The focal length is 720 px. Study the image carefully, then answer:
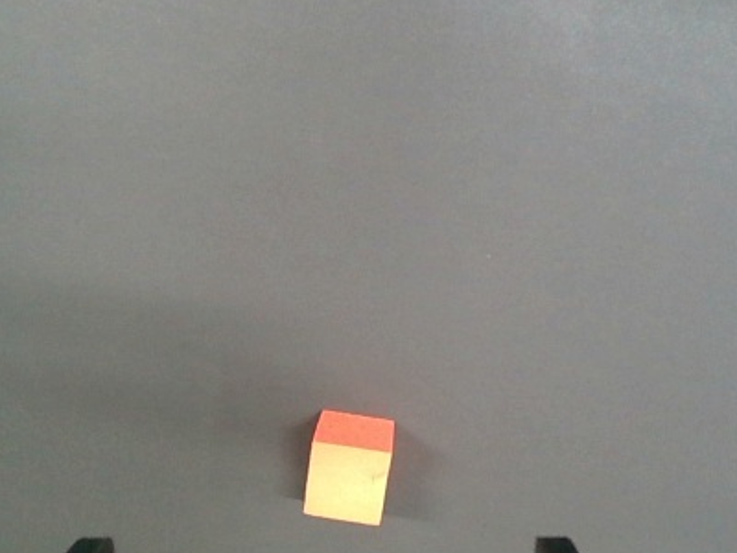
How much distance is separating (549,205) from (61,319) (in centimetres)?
39.9

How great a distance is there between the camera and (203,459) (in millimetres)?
595

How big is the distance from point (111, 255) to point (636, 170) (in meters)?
0.408

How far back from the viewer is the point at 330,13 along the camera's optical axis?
0.519 m

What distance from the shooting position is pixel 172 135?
544 mm

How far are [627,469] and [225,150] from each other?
0.408 m

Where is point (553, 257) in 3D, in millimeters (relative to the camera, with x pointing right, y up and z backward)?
(140, 14, -545)

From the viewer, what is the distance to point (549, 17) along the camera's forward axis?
0.512 metres

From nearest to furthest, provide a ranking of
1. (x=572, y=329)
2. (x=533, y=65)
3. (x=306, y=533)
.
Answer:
(x=533, y=65)
(x=572, y=329)
(x=306, y=533)

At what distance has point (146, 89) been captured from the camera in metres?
0.538

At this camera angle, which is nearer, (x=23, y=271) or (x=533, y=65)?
(x=533, y=65)

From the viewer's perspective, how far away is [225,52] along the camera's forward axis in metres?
0.529

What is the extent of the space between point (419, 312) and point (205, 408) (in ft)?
0.639

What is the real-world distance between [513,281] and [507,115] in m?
0.124

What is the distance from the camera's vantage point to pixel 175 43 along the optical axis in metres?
0.530

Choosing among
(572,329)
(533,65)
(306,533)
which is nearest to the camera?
(533,65)

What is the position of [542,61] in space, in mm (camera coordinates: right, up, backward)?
(124, 153, -518)

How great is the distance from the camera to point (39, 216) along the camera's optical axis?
563 millimetres

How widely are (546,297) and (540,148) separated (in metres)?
0.113

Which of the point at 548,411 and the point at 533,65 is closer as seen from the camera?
the point at 533,65

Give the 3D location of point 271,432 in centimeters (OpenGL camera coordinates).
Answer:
(-8.0, -13.0, -58.7)

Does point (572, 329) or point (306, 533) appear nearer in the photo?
point (572, 329)

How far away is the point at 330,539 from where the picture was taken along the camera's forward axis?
603 millimetres
